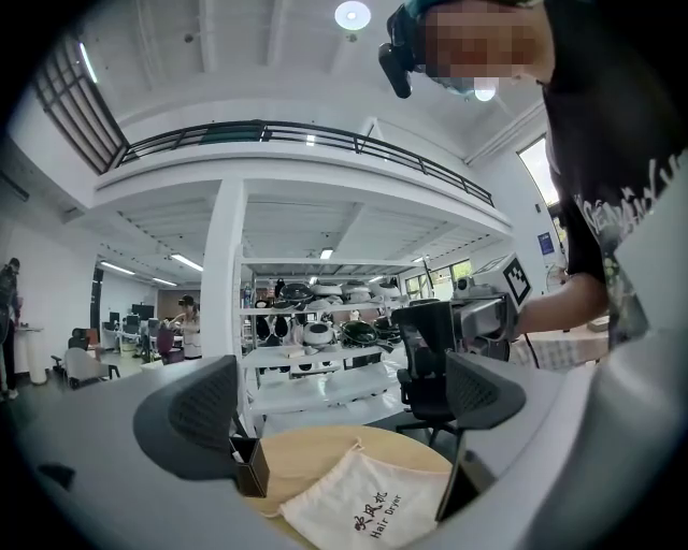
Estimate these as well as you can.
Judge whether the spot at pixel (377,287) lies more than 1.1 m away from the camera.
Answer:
Yes
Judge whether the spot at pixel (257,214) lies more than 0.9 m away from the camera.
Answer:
Yes
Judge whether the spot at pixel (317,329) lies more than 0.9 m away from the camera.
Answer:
Yes
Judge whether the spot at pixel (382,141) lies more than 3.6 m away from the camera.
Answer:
No
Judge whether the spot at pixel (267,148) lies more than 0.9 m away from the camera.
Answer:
Yes
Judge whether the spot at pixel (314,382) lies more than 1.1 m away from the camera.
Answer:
Yes
